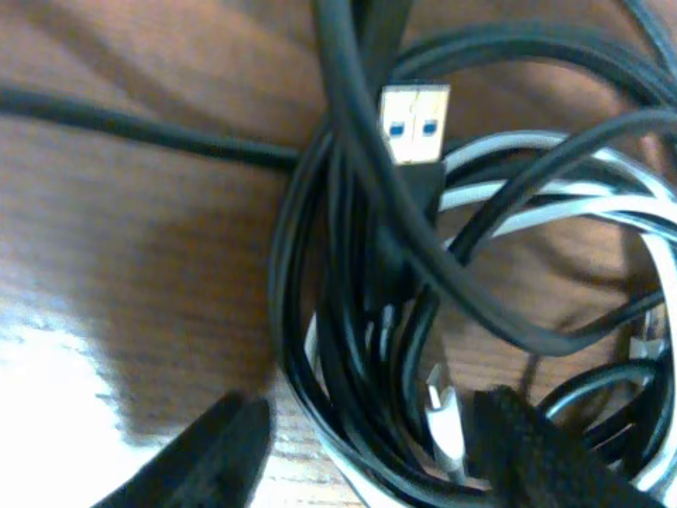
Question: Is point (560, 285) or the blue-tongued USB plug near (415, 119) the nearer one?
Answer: blue-tongued USB plug near (415, 119)

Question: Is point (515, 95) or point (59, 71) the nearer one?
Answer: point (59, 71)

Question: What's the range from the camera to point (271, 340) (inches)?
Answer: 3.9

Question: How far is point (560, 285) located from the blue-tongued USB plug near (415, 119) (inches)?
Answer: 2.6

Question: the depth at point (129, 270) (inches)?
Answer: 3.6

